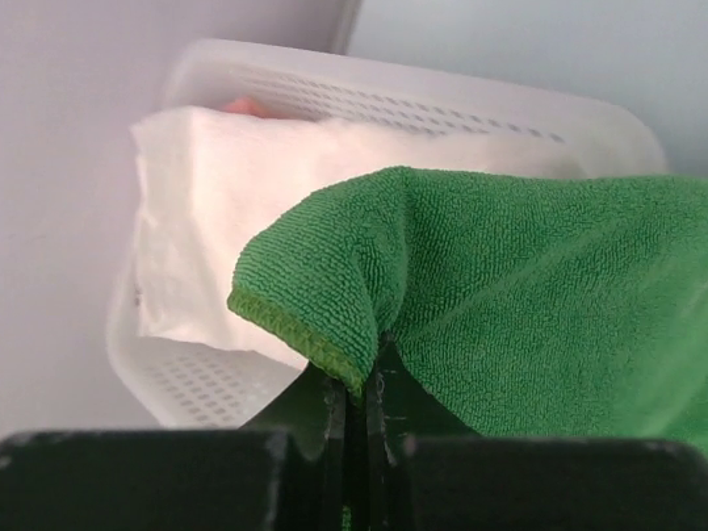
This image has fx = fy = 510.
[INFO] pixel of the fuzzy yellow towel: no fuzzy yellow towel in view
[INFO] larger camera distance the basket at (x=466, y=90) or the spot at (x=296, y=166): the spot at (x=296, y=166)
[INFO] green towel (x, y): (x=558, y=300)
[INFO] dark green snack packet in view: N
